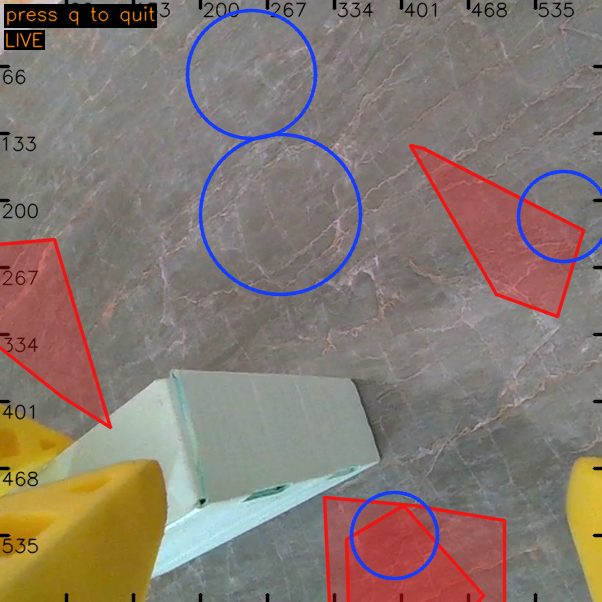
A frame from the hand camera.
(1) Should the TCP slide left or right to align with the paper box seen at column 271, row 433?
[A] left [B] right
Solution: A
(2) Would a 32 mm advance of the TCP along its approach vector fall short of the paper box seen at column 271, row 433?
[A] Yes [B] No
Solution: A
